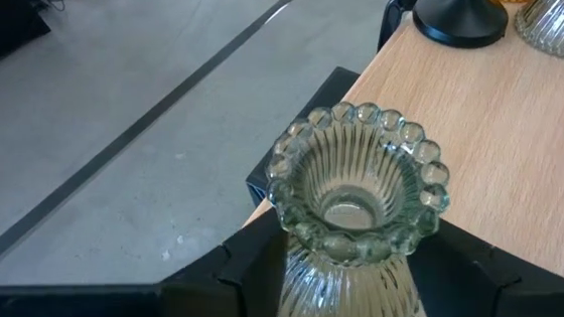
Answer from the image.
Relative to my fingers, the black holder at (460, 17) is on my right.
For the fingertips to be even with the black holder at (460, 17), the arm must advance 139 mm.
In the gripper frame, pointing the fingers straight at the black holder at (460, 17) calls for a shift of 85 mm to the right and 72 mm up.
